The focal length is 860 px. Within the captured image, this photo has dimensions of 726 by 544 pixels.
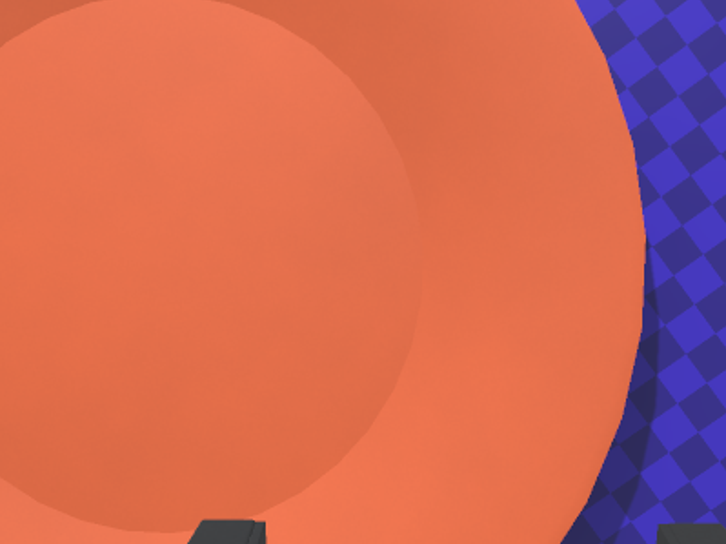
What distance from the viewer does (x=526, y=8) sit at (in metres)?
0.192

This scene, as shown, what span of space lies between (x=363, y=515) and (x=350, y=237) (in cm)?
6.7

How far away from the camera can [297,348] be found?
21.3cm

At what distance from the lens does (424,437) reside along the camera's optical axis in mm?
205

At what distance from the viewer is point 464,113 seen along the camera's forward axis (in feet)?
0.663

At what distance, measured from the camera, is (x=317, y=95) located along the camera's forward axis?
0.696 feet

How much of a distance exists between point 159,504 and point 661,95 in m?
0.160

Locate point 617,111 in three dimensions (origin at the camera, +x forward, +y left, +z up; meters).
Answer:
(0.187, -0.056, 0.035)

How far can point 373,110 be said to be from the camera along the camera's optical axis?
8.29 inches

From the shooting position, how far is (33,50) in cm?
22.0

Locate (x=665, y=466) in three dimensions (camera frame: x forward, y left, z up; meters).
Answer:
(0.207, -0.074, -0.048)

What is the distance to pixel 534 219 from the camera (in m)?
0.197
